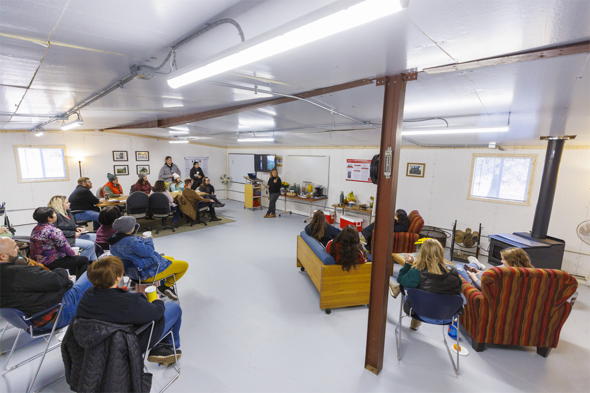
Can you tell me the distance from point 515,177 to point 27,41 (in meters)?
7.09

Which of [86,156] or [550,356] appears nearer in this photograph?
[550,356]

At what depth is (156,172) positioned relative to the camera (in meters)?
9.52

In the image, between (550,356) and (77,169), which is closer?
(550,356)

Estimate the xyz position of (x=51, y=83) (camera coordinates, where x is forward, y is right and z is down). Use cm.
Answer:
(250, -237, -110)

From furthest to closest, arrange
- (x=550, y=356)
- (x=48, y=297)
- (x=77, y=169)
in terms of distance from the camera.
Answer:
1. (x=77, y=169)
2. (x=550, y=356)
3. (x=48, y=297)

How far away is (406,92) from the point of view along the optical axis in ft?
8.39

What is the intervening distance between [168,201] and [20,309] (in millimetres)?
4377

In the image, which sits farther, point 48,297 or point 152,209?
point 152,209

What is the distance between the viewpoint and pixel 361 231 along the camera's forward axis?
22.3 feet

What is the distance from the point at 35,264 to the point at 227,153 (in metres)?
9.00

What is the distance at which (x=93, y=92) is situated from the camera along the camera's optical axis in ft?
9.88

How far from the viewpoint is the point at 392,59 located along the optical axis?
6.01 feet

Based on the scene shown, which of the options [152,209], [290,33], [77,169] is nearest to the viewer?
[290,33]

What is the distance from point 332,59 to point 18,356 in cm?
390

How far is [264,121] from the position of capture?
4969mm

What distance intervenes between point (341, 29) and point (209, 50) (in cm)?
117

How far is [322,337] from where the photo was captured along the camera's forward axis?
9.34ft

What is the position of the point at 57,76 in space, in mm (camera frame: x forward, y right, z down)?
(2297, -2122, -1072)

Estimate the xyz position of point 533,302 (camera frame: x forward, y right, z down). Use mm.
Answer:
(2518, 2336, 1038)

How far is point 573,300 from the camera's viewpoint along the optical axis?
2.57 meters

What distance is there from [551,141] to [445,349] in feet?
12.7

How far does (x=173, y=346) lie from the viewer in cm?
227
